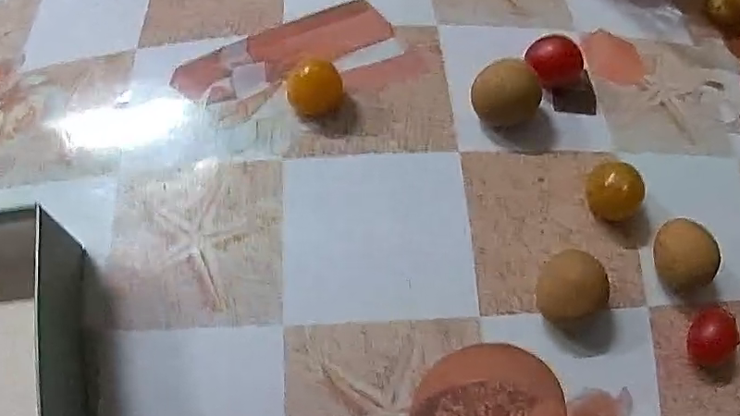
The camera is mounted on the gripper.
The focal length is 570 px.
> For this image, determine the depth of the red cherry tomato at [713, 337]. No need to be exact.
about 0.16 meters
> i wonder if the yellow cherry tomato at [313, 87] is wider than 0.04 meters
nope
